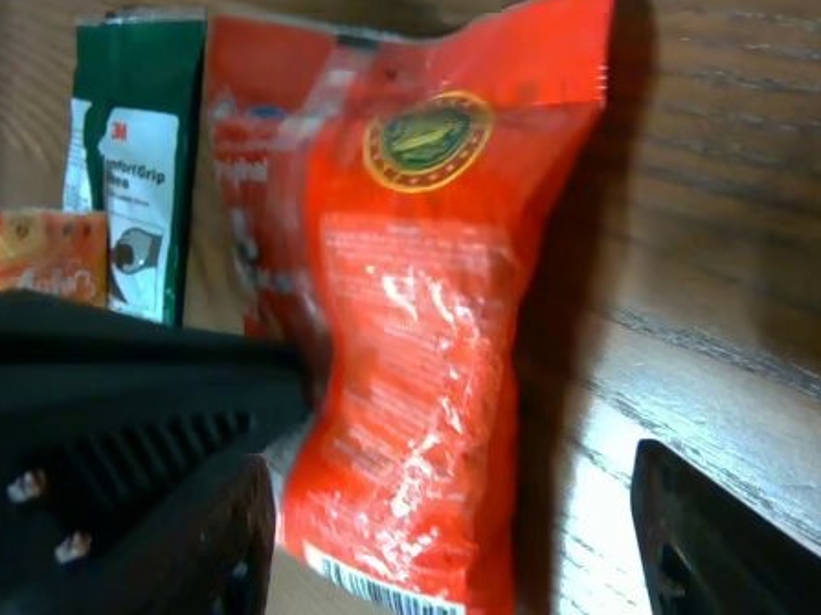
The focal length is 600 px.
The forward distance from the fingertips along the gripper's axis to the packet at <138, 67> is 21cm.
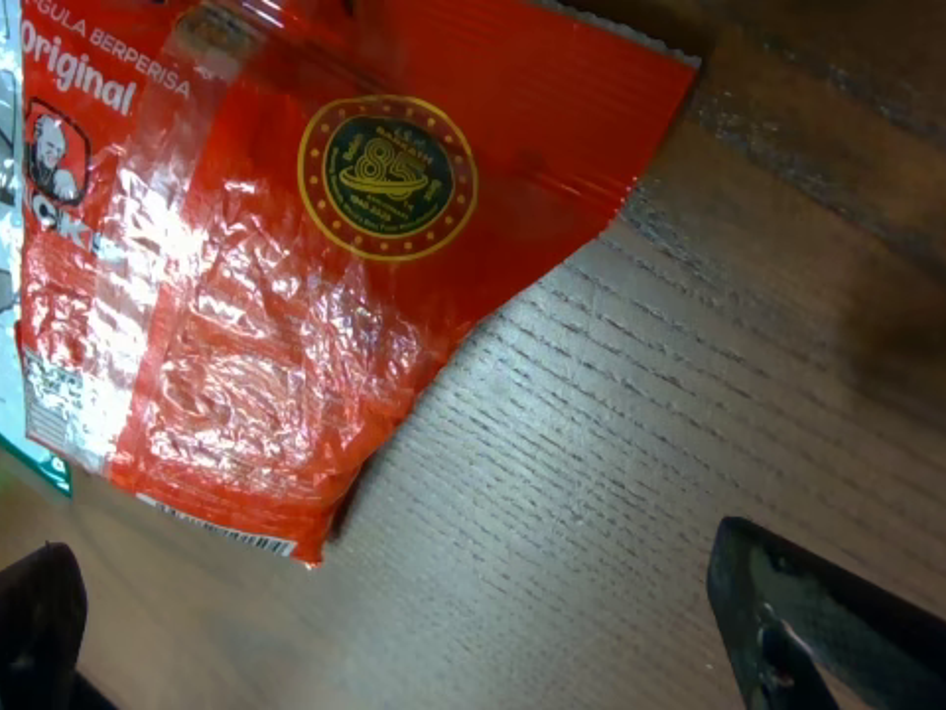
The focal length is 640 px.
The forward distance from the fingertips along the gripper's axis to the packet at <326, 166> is 3cm.
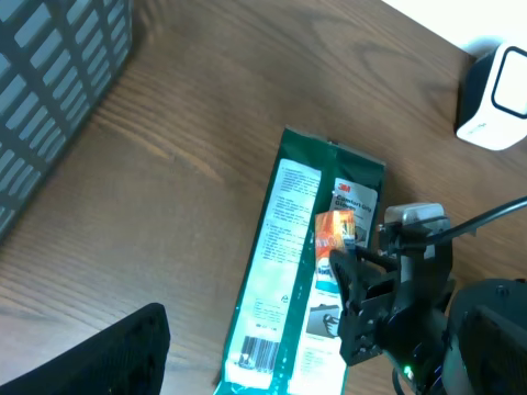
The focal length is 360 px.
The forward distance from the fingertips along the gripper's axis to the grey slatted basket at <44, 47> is 16cm.
